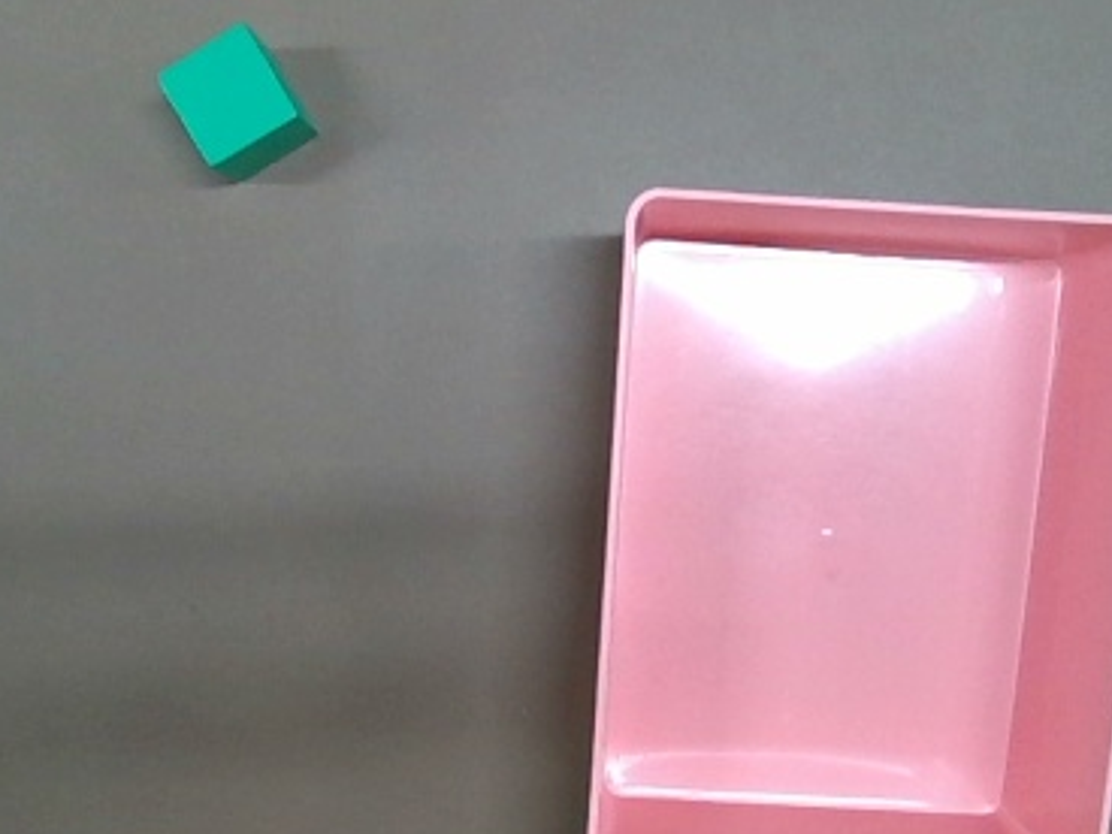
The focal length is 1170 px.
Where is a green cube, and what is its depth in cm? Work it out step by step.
Position in the image: (228, 95)
Endpoints: (188, 134), (281, 78)
Size in pixels = √((281 − 188)² + (134 − 78)²) = 109 px
Physical size ≈ 5.1 cm
Distance = focal length × physical size ÷ size in pixels = 1170 × 5.1 ÷ 109 = 54.7 cm
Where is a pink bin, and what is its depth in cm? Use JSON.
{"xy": [892, 406], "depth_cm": 60.7}
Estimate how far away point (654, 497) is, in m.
0.617
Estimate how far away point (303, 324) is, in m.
0.604
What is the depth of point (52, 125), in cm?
58.8
